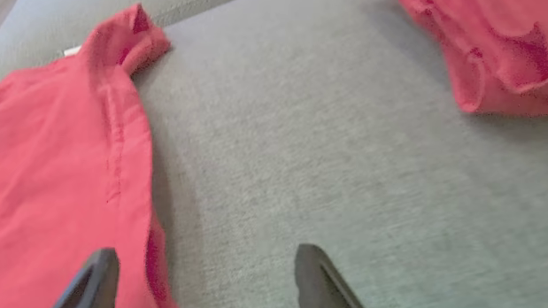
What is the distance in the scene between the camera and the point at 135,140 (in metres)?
0.179

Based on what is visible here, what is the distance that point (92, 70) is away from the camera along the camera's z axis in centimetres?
22.5

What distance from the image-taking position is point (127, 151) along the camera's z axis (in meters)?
0.173

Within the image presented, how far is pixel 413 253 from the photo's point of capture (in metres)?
0.136

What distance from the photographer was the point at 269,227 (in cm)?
15.4

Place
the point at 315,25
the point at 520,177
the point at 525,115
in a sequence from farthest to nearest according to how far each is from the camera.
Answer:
the point at 315,25
the point at 525,115
the point at 520,177

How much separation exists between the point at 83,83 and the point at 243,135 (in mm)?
84

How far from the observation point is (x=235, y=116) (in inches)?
8.29

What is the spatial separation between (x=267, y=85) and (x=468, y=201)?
0.366 feet

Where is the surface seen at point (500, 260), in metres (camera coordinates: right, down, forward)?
(0.063, 0.030, 0.130)

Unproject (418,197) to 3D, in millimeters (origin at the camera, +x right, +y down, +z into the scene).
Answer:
(47, 15, 153)

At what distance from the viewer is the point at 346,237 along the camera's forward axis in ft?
0.475

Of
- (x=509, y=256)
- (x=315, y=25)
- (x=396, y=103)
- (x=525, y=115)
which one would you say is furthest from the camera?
(x=315, y=25)

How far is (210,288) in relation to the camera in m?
0.138

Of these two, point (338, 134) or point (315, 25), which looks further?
point (315, 25)

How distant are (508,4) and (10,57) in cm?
53.7

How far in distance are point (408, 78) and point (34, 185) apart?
0.165m

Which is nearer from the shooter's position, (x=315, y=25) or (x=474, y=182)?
(x=474, y=182)

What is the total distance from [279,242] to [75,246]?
0.073 m

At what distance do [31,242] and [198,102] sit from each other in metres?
0.110

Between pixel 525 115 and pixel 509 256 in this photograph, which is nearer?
pixel 509 256

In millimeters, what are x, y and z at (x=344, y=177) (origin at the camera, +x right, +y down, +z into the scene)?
(25, 9, 166)

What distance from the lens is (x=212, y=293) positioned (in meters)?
0.136
